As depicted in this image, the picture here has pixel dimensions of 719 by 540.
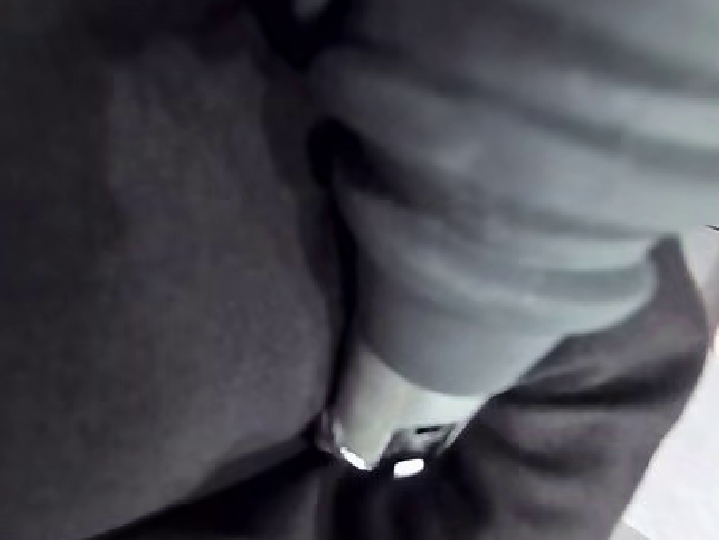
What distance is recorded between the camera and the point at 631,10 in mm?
72

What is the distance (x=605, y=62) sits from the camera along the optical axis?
0.075 m

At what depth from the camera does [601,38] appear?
6.8cm

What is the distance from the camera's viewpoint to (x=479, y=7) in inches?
2.64

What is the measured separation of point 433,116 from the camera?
0.074m

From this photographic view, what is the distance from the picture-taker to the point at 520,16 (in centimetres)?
6.6

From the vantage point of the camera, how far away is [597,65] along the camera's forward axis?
0.075 metres
